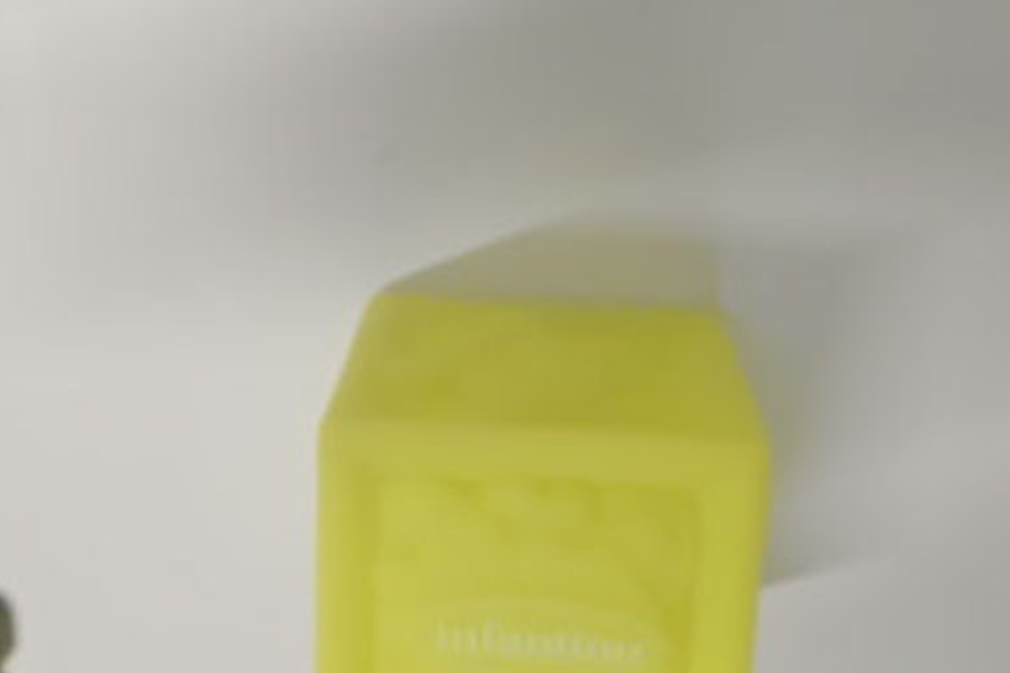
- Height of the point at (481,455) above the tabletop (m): 0.053
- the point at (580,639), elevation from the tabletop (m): 0.052
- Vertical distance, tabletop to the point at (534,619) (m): 0.053
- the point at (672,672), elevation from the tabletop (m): 0.050
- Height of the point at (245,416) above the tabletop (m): 0.000
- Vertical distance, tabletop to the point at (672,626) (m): 0.050
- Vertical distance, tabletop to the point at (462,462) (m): 0.054
